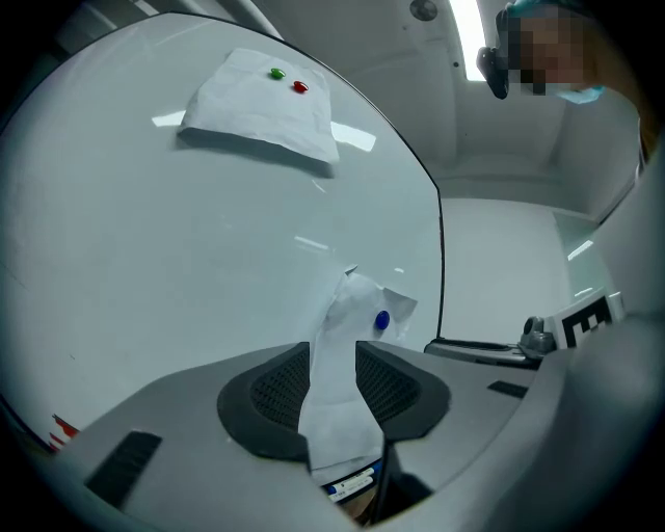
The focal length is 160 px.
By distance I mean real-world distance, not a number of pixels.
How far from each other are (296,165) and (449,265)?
1449 mm

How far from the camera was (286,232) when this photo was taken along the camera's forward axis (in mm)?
159

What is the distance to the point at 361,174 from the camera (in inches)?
9.67

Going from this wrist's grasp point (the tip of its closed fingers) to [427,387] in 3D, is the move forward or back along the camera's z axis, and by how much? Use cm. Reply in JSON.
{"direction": "back", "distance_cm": 6.1}

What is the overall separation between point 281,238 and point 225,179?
8.3 cm

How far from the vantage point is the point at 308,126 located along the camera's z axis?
0.604ft

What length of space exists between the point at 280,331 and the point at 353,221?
0.560 ft

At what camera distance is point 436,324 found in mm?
378

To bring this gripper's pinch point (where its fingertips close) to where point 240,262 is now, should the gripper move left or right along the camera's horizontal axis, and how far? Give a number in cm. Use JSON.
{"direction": "left", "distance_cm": 9.2}

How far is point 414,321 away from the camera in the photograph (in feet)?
0.969

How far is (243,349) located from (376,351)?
0.114 metres

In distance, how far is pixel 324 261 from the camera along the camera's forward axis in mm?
183

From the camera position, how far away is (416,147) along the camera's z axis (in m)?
1.612

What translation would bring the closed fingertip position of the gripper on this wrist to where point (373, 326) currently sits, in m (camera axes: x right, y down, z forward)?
(0.050, 0.036, 0.107)

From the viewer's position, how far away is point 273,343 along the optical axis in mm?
137

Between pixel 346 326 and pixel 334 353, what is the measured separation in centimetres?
3.6

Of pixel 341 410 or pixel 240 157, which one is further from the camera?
pixel 341 410

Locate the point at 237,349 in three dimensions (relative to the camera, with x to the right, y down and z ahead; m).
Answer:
(-0.086, 0.075, 0.117)

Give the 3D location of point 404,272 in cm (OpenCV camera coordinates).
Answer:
(13.7, 1.3, 28.8)

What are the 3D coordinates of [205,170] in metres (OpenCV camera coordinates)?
(-0.124, -0.092, 0.112)

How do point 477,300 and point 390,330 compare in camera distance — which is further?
point 477,300

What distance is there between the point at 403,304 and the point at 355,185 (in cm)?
22.5

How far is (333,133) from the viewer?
0.219m

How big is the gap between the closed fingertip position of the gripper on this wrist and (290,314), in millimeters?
66

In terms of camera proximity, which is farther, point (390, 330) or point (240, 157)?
point (390, 330)

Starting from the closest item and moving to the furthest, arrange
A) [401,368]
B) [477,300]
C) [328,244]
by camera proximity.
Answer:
[401,368]
[328,244]
[477,300]

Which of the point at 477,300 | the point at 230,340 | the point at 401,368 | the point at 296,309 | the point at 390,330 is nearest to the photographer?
the point at 401,368
